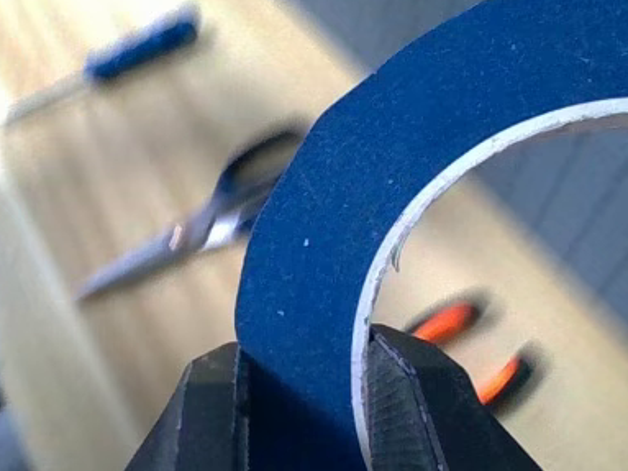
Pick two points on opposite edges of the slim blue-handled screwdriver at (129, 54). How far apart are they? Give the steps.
Actual size ≈ 14.5 cm
Edges: (8, 115), (197, 21)
Apparent size = √((197 - 8)² + (115 - 21)²) = 211 px
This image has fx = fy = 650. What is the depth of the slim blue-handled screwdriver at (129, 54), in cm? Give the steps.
Distance from the camera = focal length · actual size / apparent size = 650 · 14.5 / 211 = 44.7 cm
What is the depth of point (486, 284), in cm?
33.6
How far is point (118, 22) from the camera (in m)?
0.464
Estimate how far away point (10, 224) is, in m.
0.384
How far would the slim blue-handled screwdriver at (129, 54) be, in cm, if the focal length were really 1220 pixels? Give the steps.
Distance from the camera = focal length · actual size / apparent size = 1220 · 14.5 / 211 = 83.8 cm
